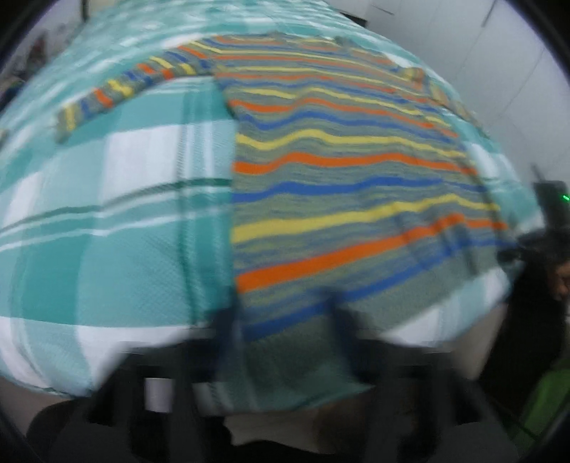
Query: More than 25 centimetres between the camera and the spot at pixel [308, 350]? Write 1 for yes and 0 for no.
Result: 0
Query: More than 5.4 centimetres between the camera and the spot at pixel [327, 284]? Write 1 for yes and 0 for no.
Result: 1
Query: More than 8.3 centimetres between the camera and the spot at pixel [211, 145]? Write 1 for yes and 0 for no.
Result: 1
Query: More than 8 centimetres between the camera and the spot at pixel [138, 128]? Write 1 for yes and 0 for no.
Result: 1
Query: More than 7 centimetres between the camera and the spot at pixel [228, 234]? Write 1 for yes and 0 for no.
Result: 1
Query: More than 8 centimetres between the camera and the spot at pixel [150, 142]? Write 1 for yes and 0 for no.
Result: 1
